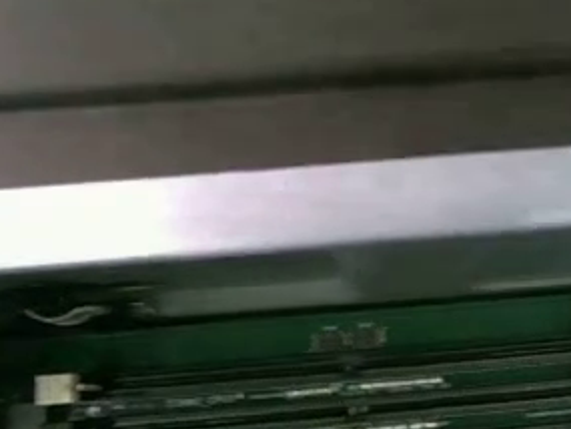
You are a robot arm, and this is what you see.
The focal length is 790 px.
depth to pixel (243, 333) (m):
0.194
pixel (207, 333) depth value (m):
0.194
pixel (149, 185)/pixel (271, 383) closer to camera:
pixel (149, 185)
camera depth of pixel (533, 289) (m):
0.187
distance camera to pixel (325, 423) (m):
0.189
pixel (157, 321) observed depth (m):
0.191
pixel (533, 289)–pixel (325, 423) distance (m):
0.059
